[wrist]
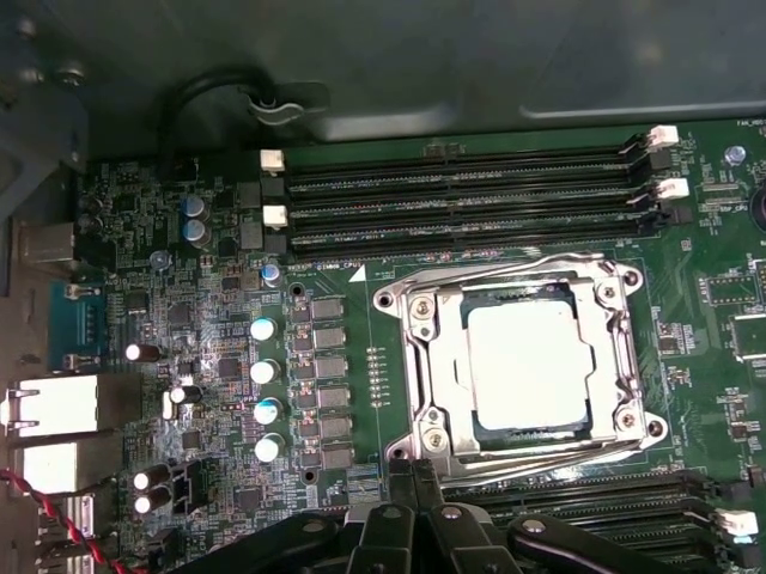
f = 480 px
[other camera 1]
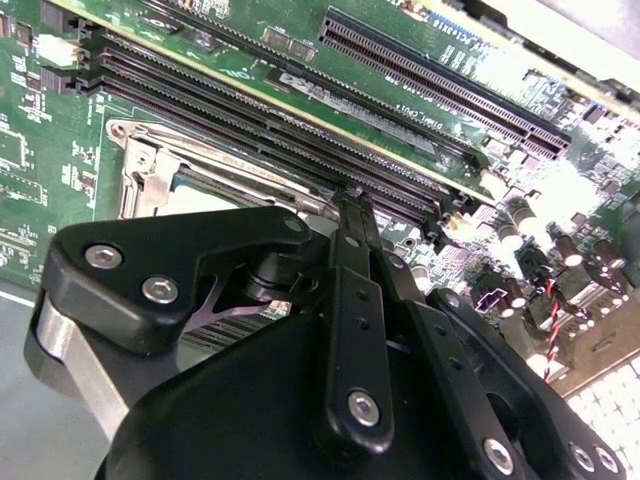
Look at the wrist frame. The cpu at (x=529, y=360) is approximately 45 millimeters in width.
